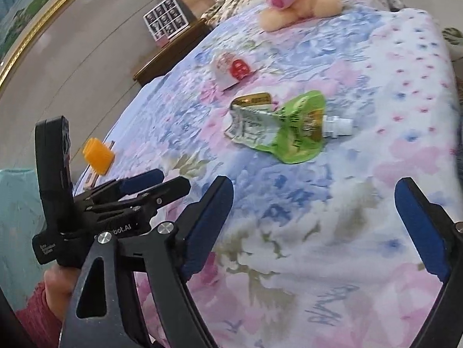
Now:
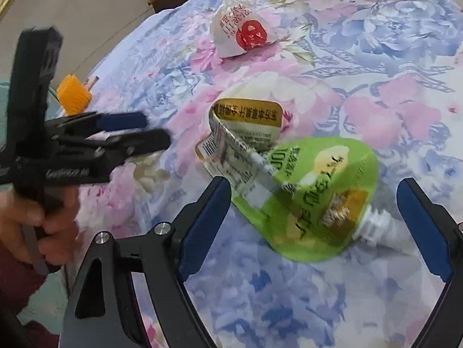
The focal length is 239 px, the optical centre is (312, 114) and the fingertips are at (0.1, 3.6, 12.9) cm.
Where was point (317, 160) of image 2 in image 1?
[294, 106]
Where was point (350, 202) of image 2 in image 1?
[315, 116]
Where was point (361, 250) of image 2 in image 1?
[331, 143]
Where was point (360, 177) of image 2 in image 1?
[317, 103]
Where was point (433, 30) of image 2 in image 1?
[354, 29]
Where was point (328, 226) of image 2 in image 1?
[309, 135]
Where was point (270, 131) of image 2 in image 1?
[267, 107]
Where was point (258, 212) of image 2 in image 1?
[271, 146]
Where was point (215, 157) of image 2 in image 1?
[238, 134]
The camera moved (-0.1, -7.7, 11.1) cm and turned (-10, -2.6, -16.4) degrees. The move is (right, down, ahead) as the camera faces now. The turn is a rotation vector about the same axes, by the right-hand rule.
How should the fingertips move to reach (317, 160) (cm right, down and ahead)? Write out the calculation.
In image 1: (294, 106)
Lens distortion: small
Without the rotation = (294, 106) rotated by (10, 2.6, 16.4) degrees = (314, 61)
Disparity in y = 61 - 160 = -99 px
Pixels from centre = 61 - 114 = -53 px
Depth = (focal length * move down - pixels from centre * move ahead) / disparity = (239 * (-7.7) - (-53) * 11.1) / (-99) = (-1840.3 - (-588.3)) / (-99) = -1252 / (-99) = 12.6 cm
Right of the camera = (x - centre x) * depth / focal length = (317 - 312) * 12.6 / 239 = 0.3 cm
Down from the camera = (y - centre y) * depth / focal length = (160 - 114) * 12.6 / 239 = 2.4 cm
Offset = (right, down, depth) - fingertips = (0.3, 2.4, 12.6) - (0.1, 3.6, 12.9) = (0.2, -1.2, -0.3) cm
Between the fingers? maybe
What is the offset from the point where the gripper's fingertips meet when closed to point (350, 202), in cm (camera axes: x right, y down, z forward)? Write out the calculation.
In image 1: (315, 116)
Lens distortion: small
Without the rotation = (315, 116) rotated by (10, 2.6, 16.4) degrees = (331, 77)
Disparity in y = 77 - 202 = -125 px
Pixels from centre = 77 - 114 = -37 px
Depth = (focal length * move down - pixels from centre * move ahead) / disparity = (239 * (-7.7) - (-37) * 11.1) / (-125) = (-1840.3 - (-410.7)) / (-125) = -1429.6 / (-125) = 11.4 cm
Right of the camera: about 1.9 cm
Down from the camera: about 4.4 cm
Offset = (right, down, depth) - fingertips = (1.9, 4.4, 11.4) - (0.1, 3.6, 12.9) = (1.8, 0.8, -1.5) cm
Between the fingers? yes
